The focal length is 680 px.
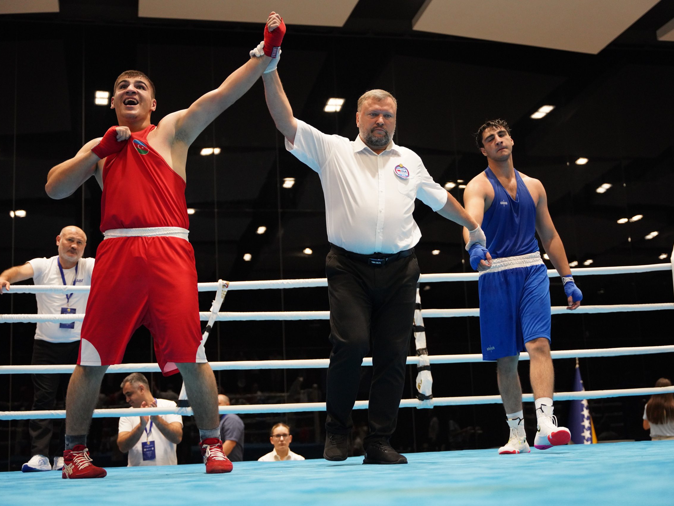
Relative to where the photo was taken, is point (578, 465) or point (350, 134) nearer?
point (578, 465)

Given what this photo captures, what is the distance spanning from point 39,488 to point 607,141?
8345mm

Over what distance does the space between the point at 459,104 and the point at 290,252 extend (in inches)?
113

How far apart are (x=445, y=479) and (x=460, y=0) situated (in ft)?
21.5

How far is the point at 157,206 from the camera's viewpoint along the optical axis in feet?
8.40

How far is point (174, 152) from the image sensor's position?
2.68m

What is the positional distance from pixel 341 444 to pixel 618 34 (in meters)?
7.23

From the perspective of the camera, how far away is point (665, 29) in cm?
861

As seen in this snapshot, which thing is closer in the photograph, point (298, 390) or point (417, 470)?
point (417, 470)

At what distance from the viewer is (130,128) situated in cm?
276

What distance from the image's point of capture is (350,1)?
747 centimetres

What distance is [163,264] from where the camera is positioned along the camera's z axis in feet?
8.21

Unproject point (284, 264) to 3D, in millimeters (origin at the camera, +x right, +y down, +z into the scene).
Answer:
(-604, 137, 7883)

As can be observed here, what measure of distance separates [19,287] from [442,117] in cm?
605

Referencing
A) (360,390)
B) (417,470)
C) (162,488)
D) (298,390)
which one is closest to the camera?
(162,488)

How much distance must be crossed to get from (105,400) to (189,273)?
5154 mm

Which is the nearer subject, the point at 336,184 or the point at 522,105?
the point at 336,184

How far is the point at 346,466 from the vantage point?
266 cm

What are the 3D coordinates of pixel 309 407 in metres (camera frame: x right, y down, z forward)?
(-0.15, 0.84, 3.72)

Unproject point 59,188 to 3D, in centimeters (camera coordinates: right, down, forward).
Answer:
(-107, -25, 262)

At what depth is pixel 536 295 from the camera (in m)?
3.22

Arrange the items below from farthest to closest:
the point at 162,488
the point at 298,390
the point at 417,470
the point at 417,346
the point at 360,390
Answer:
the point at 298,390 > the point at 360,390 > the point at 417,346 > the point at 417,470 > the point at 162,488

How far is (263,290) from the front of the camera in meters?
7.89
